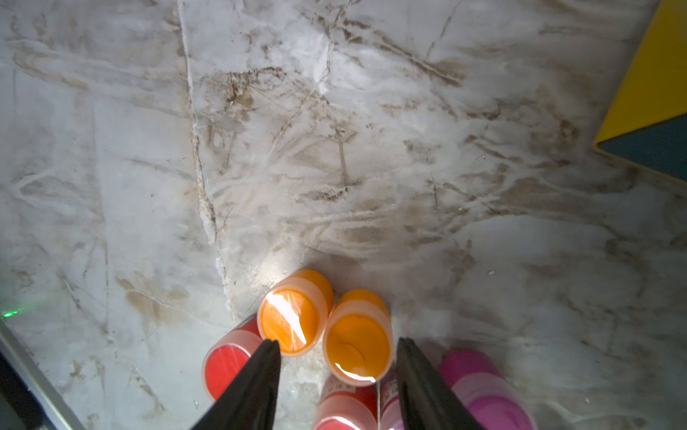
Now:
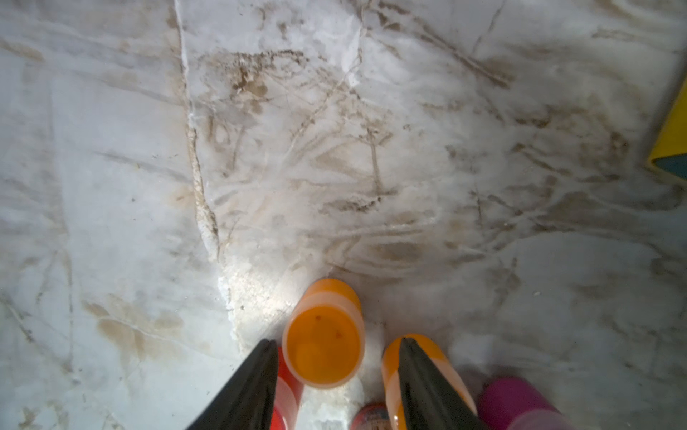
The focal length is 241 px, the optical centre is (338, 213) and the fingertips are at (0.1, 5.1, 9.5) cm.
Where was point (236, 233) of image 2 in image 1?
[229, 220]
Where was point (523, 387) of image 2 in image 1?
[481, 360]
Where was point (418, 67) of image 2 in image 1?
[378, 73]
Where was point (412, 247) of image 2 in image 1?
[376, 231]
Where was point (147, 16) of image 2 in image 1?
[162, 49]
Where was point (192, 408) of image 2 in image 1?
[196, 368]
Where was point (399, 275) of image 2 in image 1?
[364, 256]
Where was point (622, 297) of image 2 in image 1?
[577, 276]
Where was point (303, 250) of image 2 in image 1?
[283, 234]
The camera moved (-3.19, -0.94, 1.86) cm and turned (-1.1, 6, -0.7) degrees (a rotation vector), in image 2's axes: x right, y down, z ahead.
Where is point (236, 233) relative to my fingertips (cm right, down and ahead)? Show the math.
Same point in image 1: (229, 220)
Lens distortion: small
Corrected for the turn = (229, 220) rotated by (1.1, -6, 0.7) degrees = (197, 214)
Shift in x = 197 - 236 = -39 px
Pixels from centre = 197 - 338 = -141 px
Depth = (focal length * move right - pixels from centre * move ahead) / shift = (241 * (-3.19) - (-141) * 1.86) / (-39) = (-768.79 - (-262.26)) / (-39) = -506.53 / (-39) = 13.0 cm
Right of the camera = (x - centre x) * depth / focal length = (236 - 338) * 13.0 / 241 = -5.5 cm
Down from the camera = (y - centre y) * depth / focal length = (233 - 213) * 13.0 / 241 = 1.1 cm
Offset = (right, down, depth) - fingertips = (-5.5, 1.1, 13.0) - (0.1, 5.1, 9.5) = (-5.6, -4.0, 3.5) cm
Between the fingers? no
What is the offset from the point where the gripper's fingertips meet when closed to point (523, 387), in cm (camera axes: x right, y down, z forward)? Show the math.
Same point in image 1: (481, 360)
Lens distortion: small
Corrected for the turn = (481, 360) rotated by (1.1, -6, 0.7) degrees = (446, 348)
Shift in x = 446 - 523 = -77 px
Pixels from centre = 446 - 338 = 108 px
Depth = (focal length * move right - pixels from centre * move ahead) / shift = (241 * (-3.19) - 108 * 1.86) / (-77) = (-768.79 - 200.88) / (-77) = -969.67 / (-77) = 12.6 cm
Right of the camera: about 9.7 cm
Down from the camera: about 8.5 cm
Offset = (right, down, depth) - fingertips = (9.7, 8.5, 12.6) - (0.1, 5.1, 9.5) = (9.6, 3.4, 3.1) cm
Between the fingers? no
